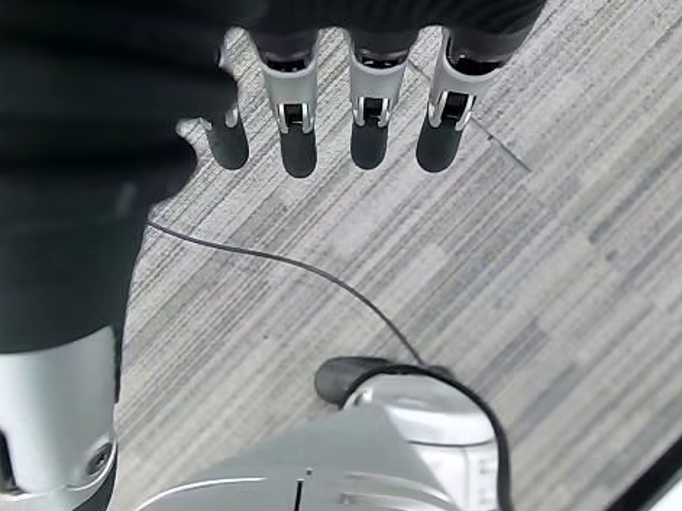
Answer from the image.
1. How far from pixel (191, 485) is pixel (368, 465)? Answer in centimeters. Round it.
~7 centimeters.
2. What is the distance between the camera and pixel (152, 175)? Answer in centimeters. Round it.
~6 centimeters.
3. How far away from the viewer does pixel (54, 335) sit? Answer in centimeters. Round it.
~6 centimeters.
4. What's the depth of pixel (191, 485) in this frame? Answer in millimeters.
~148 millimeters.
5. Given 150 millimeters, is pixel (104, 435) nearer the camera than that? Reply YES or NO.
YES.
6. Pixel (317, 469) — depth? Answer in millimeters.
~169 millimeters.
